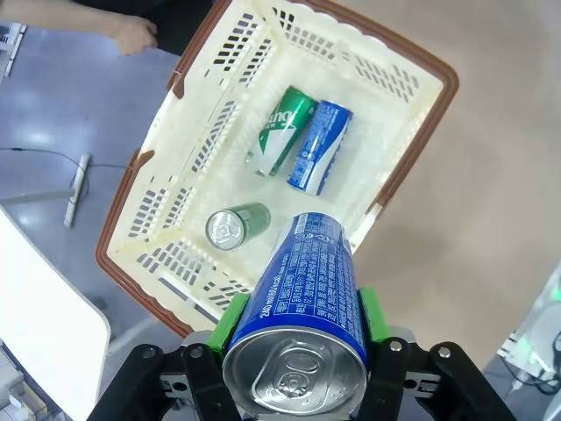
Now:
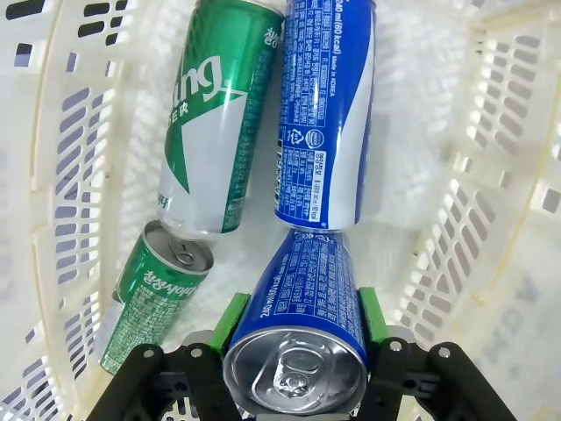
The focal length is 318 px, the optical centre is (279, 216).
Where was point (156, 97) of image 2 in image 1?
[258, 116]
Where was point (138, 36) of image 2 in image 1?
[257, 86]
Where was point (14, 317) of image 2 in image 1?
[175, 165]
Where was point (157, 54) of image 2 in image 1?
[263, 97]
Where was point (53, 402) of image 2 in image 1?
[153, 221]
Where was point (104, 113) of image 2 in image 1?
[234, 113]
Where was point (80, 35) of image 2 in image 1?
[239, 81]
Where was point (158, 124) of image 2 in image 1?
[255, 127]
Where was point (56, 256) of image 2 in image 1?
[196, 157]
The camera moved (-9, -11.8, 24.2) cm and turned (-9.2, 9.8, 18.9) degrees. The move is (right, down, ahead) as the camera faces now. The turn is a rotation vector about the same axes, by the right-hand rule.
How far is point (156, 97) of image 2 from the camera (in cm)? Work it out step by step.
Same point in image 1: (258, 116)
Lens distortion: too large to triangulate
Depth by eye ≈ 19.2 cm
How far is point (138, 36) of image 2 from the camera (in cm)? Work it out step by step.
Same point in image 1: (257, 86)
Lens distortion: too large to triangulate
Depth by eye ≈ 17.3 cm
